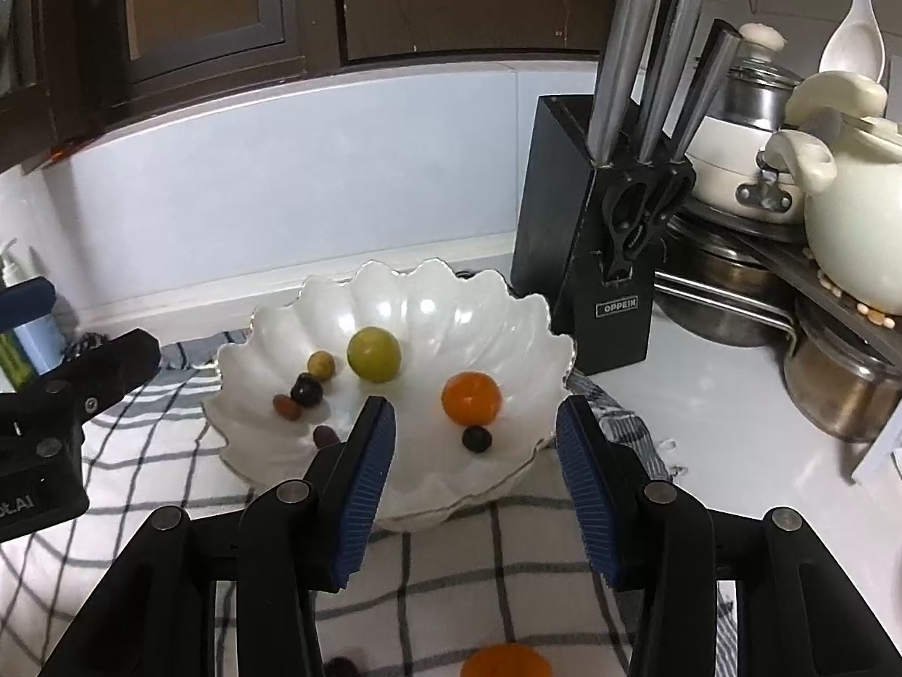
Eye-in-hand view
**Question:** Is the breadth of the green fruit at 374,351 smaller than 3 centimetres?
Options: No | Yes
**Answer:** No

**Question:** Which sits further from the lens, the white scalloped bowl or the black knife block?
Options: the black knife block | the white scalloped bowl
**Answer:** the white scalloped bowl

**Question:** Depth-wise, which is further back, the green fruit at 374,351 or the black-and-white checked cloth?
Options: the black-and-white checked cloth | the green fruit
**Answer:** the green fruit

